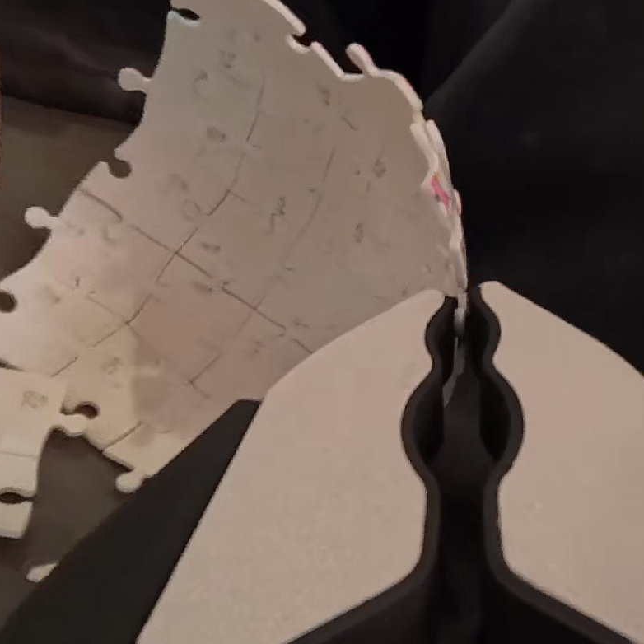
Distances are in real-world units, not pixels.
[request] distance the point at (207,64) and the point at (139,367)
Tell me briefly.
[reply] It's about 8.2 centimeters.
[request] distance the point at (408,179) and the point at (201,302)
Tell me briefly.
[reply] It's about 7.1 centimeters.
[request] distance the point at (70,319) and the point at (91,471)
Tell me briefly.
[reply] It's about 4.2 centimeters.
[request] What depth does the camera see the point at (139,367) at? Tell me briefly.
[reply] Looks like 19.6 centimeters.
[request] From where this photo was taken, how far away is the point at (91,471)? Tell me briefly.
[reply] The depth is 18.2 centimeters.
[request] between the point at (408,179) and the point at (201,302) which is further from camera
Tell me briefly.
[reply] The point at (201,302) sits farther back.
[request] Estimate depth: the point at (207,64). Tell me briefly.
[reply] 18.1 centimeters, roughly.
